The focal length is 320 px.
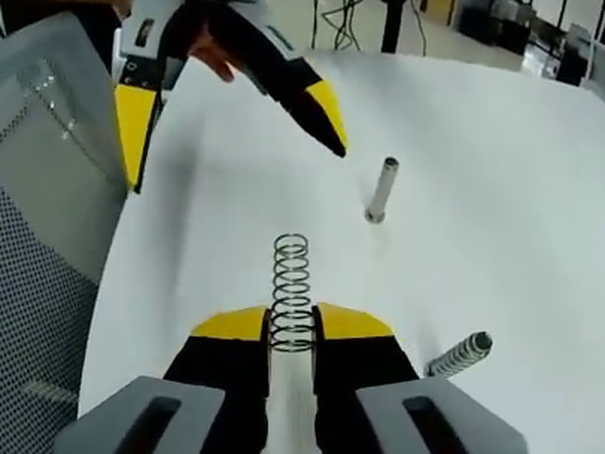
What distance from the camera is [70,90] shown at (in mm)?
209

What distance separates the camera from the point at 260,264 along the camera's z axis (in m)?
0.223

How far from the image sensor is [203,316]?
0.630 ft

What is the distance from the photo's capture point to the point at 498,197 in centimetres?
28.6

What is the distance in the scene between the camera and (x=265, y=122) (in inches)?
13.48

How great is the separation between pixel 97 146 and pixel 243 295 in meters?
0.193

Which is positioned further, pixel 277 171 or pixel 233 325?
pixel 277 171

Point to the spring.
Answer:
(294, 279)

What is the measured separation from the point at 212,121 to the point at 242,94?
7.7 cm

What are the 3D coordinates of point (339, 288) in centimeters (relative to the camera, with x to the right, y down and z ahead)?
(2.5, 4.2, 21.5)

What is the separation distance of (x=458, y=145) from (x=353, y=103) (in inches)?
5.76

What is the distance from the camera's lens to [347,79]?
0.441 metres

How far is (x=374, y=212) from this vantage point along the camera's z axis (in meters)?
0.251

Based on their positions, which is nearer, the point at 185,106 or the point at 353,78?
the point at 185,106

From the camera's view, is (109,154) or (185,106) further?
(185,106)

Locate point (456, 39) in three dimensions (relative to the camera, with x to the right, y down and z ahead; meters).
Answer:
(2.365, -2.635, 3.663)

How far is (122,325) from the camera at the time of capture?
178mm

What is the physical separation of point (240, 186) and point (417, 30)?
4.573 m
